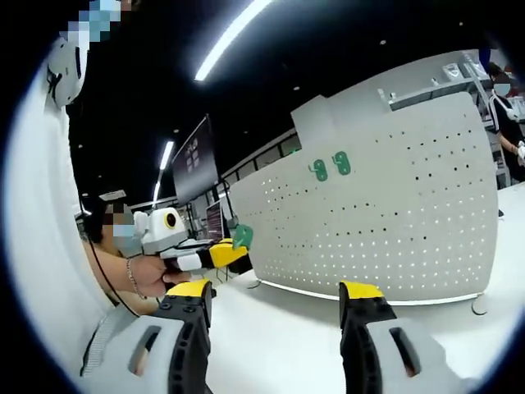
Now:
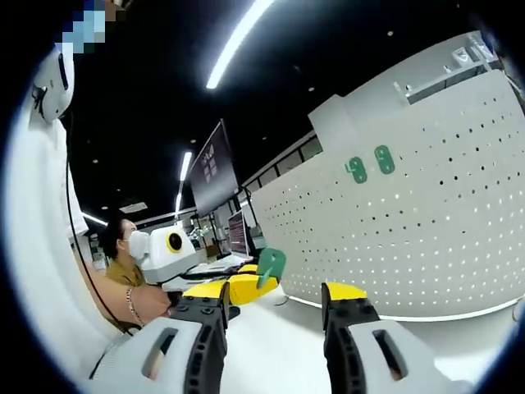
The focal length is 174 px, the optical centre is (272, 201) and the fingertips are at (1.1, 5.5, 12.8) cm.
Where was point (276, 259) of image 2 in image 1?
[246, 233]
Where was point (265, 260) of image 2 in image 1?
[238, 233]
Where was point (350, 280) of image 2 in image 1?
[322, 264]
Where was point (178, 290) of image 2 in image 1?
[173, 256]
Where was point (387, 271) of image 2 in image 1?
[355, 256]
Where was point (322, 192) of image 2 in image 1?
[295, 185]
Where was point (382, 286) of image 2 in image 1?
[350, 269]
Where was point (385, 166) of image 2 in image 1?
[342, 168]
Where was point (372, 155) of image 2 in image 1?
[331, 159]
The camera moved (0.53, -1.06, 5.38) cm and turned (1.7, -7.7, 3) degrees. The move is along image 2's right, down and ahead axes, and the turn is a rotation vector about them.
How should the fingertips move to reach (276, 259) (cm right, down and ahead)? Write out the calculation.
Same point in image 1: (246, 233)
Lens distortion: too large to triangulate
Estimated depth: about 15.6 cm
Right of the camera = (x - centre x) * depth / focal length = (276 - 272) * 15.6 / 174 = 0.4 cm
Down from the camera = (y - centre y) * depth / focal length = (259 - 201) * 15.6 / 174 = 5.2 cm
From the fingertips = (right, down, depth) - fingertips = (0.4, 5.2, 15.6) - (1.1, 5.5, 12.8) = (-0.7, -0.3, 2.8) cm
Between the fingers? no
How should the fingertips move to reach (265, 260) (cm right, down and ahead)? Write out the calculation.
Same point in image 1: (238, 233)
Lens distortion: too large to triangulate
Estimated depth: about 15.7 cm
Right of the camera: about -0.7 cm
Down from the camera: about 5.5 cm
From the fingertips = (right, down, depth) - fingertips = (-0.7, 5.5, 15.7) - (1.1, 5.5, 12.8) = (-1.8, 0.0, 2.9) cm
Between the fingers? no
